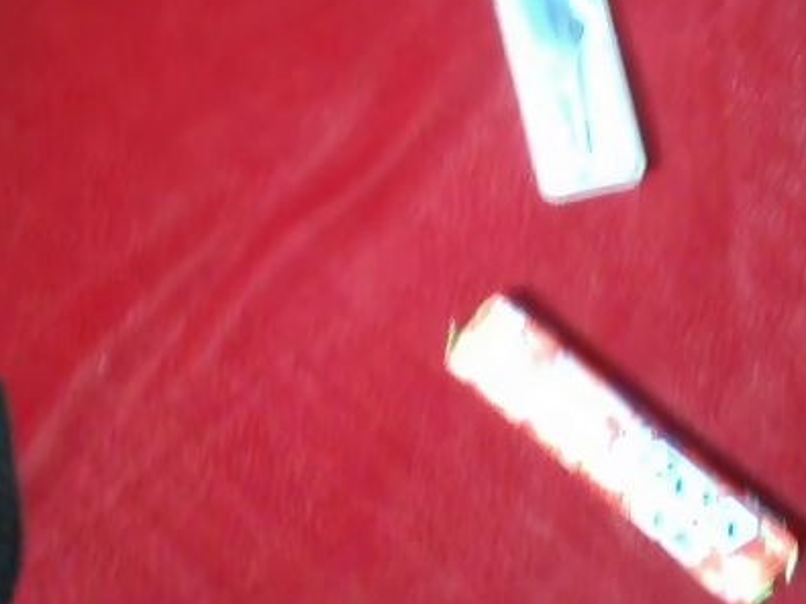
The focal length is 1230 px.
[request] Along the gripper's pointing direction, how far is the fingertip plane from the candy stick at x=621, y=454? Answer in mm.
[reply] 237 mm.
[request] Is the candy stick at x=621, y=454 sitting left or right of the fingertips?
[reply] Right.
